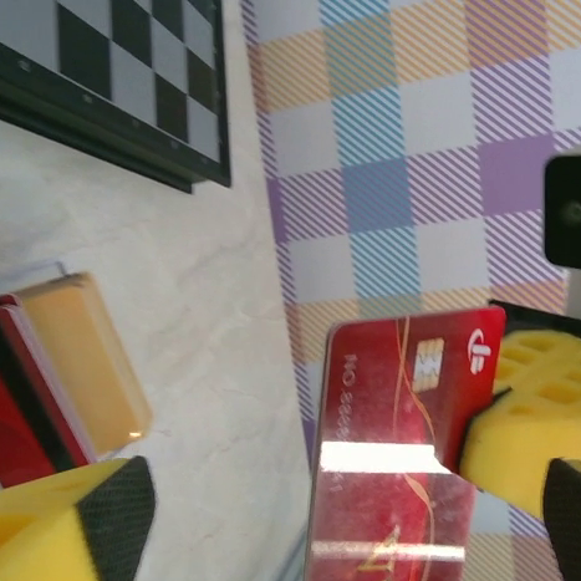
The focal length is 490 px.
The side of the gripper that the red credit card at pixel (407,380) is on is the right.
